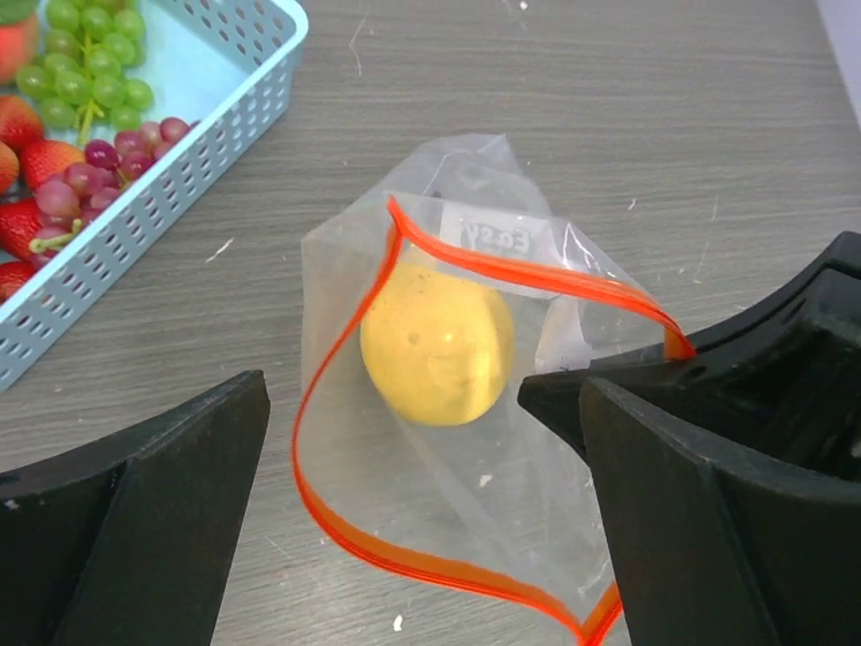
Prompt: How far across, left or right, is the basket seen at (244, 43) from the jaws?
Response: left by 128 millimeters

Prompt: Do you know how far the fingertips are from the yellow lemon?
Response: 93 millimeters

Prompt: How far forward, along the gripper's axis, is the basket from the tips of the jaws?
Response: 297 millimeters

